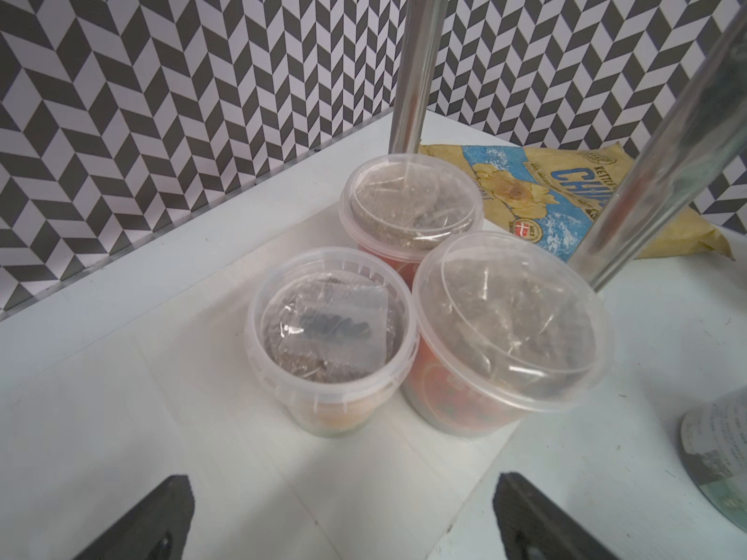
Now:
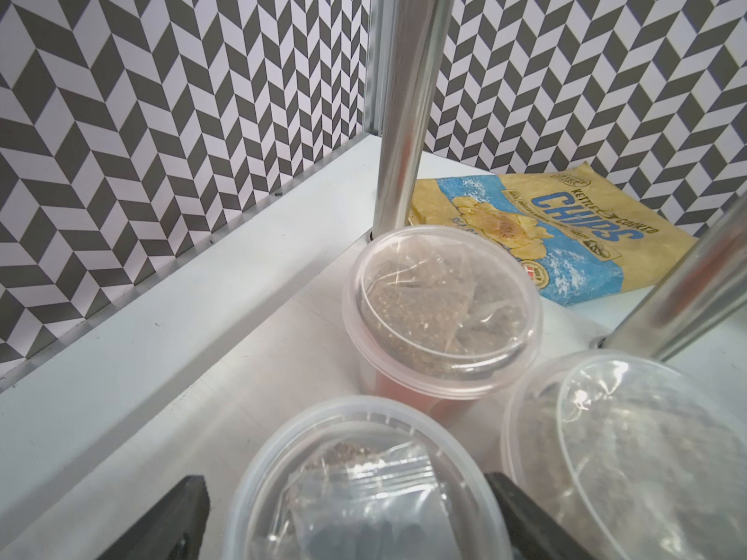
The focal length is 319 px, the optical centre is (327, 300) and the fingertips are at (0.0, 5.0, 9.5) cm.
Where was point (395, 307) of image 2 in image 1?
[375, 204]
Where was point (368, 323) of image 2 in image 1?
[355, 213]
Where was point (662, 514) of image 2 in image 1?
[503, 319]
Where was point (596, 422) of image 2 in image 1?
[480, 272]
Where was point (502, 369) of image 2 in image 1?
[438, 243]
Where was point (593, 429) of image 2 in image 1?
[472, 275]
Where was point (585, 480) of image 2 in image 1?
[457, 298]
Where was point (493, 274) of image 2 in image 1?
[455, 192]
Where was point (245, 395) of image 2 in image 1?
[266, 271]
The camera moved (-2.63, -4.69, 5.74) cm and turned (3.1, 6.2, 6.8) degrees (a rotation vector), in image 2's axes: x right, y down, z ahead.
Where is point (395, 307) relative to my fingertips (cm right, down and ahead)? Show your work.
Match in image 1: (375, 204)
Lens distortion: small, but non-square pixels can throw off triangulation
Depth by eye: about 13.1 cm
Right of the camera = (x - centre x) * depth / focal length = (395 - 327) * 13.1 / 319 = 2.8 cm
Down from the camera = (y - centre y) * depth / focal length = (307 - 300) * 13.1 / 319 = 0.3 cm
Offset = (right, down, depth) - fingertips = (2.8, 0.3, 13.1) - (0.0, 5.0, 9.5) = (2.8, -4.7, 3.6) cm
Between the fingers? no
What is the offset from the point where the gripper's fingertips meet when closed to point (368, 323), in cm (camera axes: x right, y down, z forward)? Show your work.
Match in image 1: (355, 213)
Lens distortion: small, but non-square pixels can throw off triangulation
Depth by eye: about 13.1 cm
Right of the camera = (x - centre x) * depth / focal length = (368 - 327) * 13.1 / 319 = 1.7 cm
Down from the camera = (y - centre y) * depth / focal length = (323 - 300) * 13.1 / 319 = 0.9 cm
Offset = (right, down, depth) - fingertips = (1.7, 0.9, 13.1) - (0.0, 5.0, 9.5) = (1.7, -4.1, 3.6) cm
Between the fingers? no
